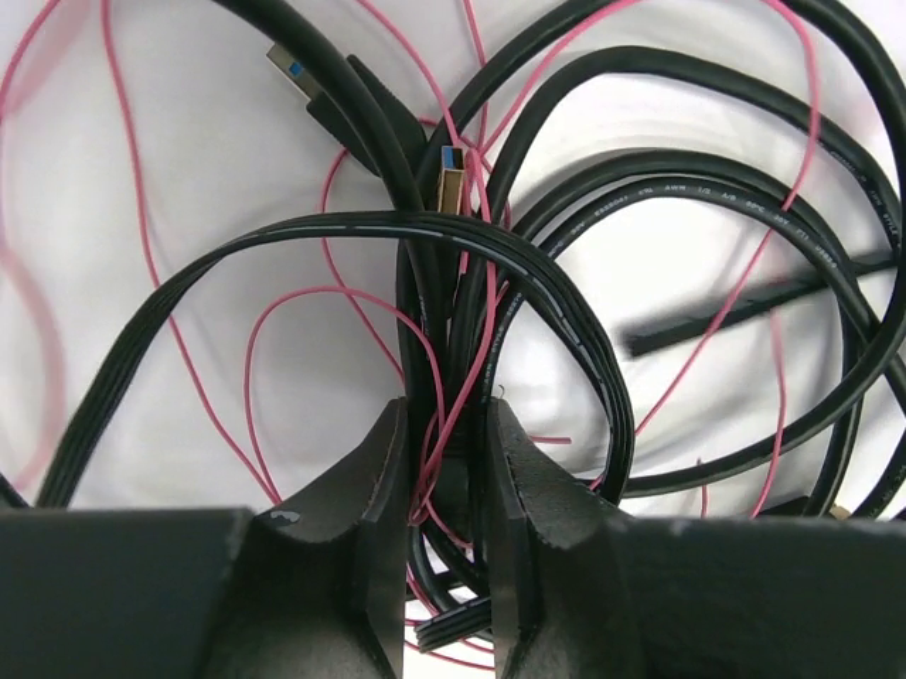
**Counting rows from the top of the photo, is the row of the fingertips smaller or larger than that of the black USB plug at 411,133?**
The row number is larger for the fingertips.

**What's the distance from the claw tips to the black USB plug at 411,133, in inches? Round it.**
My estimate: 3 in.

